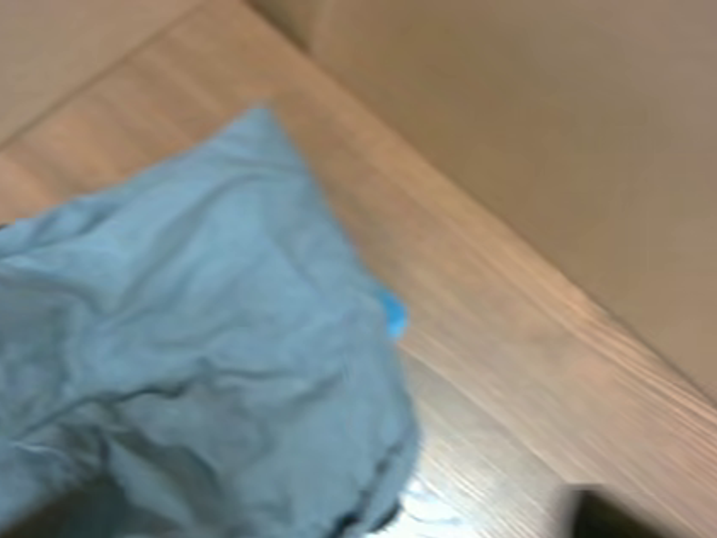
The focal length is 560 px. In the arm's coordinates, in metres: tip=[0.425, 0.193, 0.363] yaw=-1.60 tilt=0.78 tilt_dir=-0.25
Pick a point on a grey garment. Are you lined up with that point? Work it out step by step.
Grey garment: pixel (155, 366)
Going straight down, the gripper lands at: (252, 485)
Gap right in the image ~ -0.061 m
Gap up in the image ~ 0.065 m
Image right, in the arm's axes = (cos(yaw), sin(yaw)) = (cos(-1.60), sin(-1.60)) = (-0.029, -1.000)
Image up, in the arm's axes = (-sin(yaw), cos(yaw)) = (1.000, -0.029)
Move = gap right * image right + gap up * image up = -0.061 * (-0.029, -1.000) + 0.065 * (1.000, -0.029) = (0.067, 0.059) m
Target = tip + move = (0.425, 0.193) + (0.067, 0.059) = (0.492, 0.252) m
Length of the move = sqrt(0.067**2 + 0.059**2) = 0.089 m
Lined up (within 0.02 m)? 0.089 >= 0.02, so no
